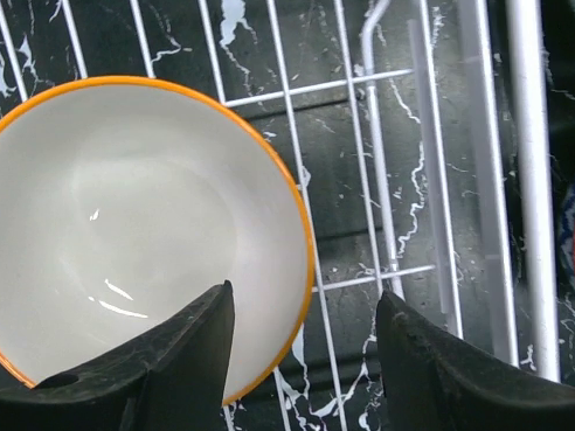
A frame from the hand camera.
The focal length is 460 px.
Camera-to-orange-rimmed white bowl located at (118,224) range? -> 18.3 cm
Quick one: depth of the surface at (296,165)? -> 23.6 cm
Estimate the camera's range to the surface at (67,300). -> 17.2 cm
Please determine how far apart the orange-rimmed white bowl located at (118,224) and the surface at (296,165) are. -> 9.3 cm
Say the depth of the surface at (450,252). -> 24.1 cm
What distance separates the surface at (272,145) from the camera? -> 23.5 cm
